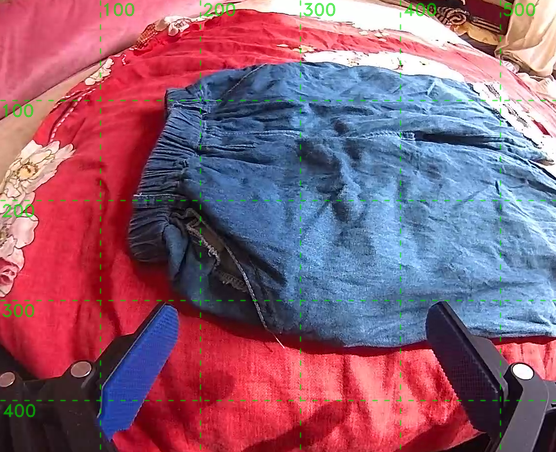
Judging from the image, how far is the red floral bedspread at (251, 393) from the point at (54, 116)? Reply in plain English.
Taking depth into account, the red floral bedspread at (251, 393) and the point at (54, 116) are 39.1 cm apart.
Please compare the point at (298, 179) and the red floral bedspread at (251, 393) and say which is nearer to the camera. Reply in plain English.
In the comparison between the point at (298, 179) and the red floral bedspread at (251, 393), the closer to the camera is the red floral bedspread at (251, 393).
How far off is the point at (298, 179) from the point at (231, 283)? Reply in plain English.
Measured point to point, the point at (231, 283) and the point at (298, 179) are 9.7 cm apart.
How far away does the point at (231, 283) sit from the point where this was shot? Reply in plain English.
The estimated depth of the point at (231, 283) from the camera is 17.1 cm.
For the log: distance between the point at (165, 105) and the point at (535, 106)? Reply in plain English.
The Euclidean distance from the point at (165, 105) to the point at (535, 106) measures 62.6 cm.
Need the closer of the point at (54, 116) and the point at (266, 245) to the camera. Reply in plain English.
The nearer to the camera, of the point at (54, 116) and the point at (266, 245), is the point at (266, 245).
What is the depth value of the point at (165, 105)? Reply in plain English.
The point at (165, 105) lies at roughly 28.2 cm from the camera.
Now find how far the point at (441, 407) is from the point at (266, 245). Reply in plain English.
A string stretched from the point at (266, 245) to the point at (441, 407) would measure 15.7 cm.
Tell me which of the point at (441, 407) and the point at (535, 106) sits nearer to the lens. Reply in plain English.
Of the point at (441, 407) and the point at (535, 106), the shallower in depth is the point at (441, 407).
